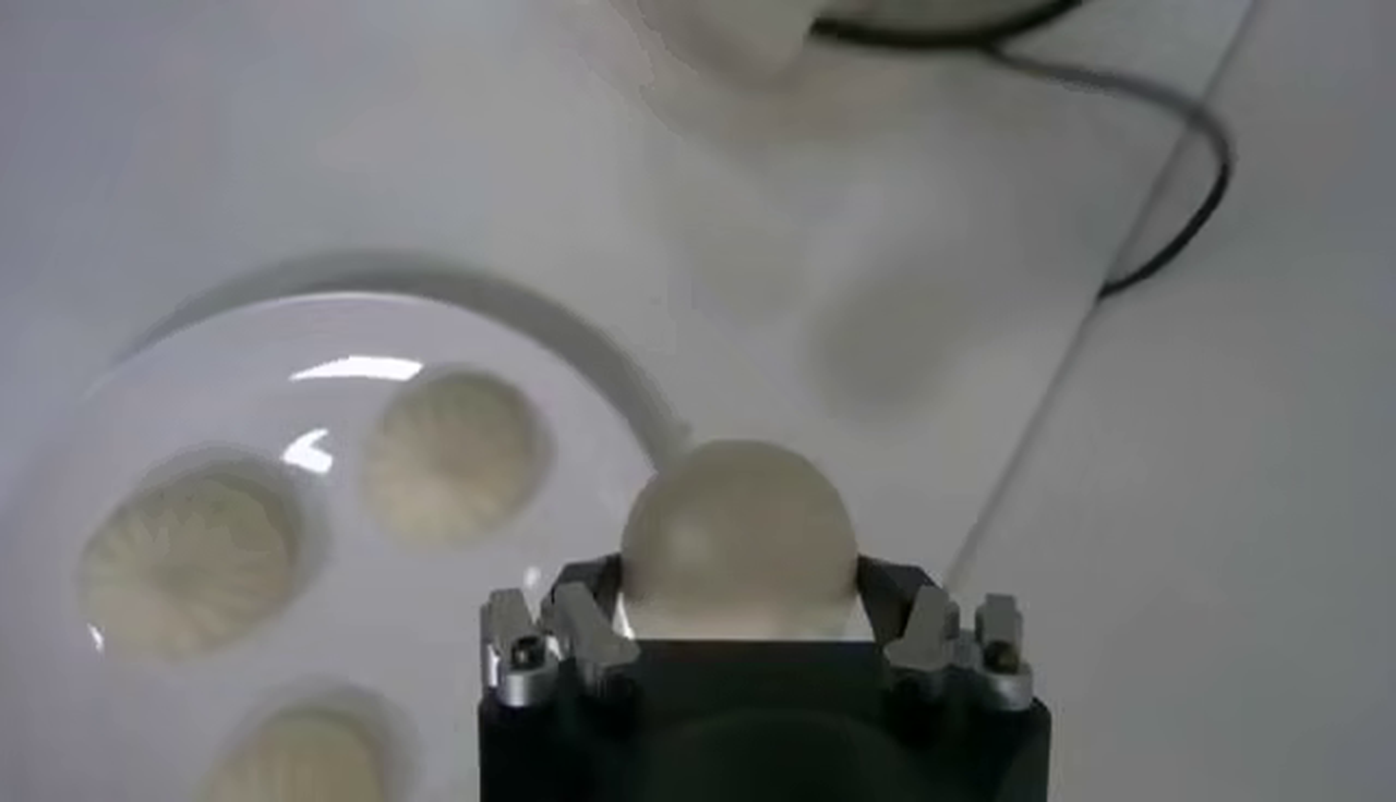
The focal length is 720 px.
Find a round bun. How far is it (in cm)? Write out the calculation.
Position in the image: (738, 539)
Opposite edges: (622, 539), (856, 539)
Span in pixels = 856 − 622 = 234 px
True span ≈ 7.7 cm
Distance from the camera = focal length × true span ÷ span in pixels = 720 × 7.7 ÷ 234 = 23.7 cm
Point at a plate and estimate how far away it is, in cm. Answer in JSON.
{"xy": [151, 371], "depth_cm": 33.9}
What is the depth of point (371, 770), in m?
0.391
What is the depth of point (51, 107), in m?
0.339
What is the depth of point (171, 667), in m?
0.363
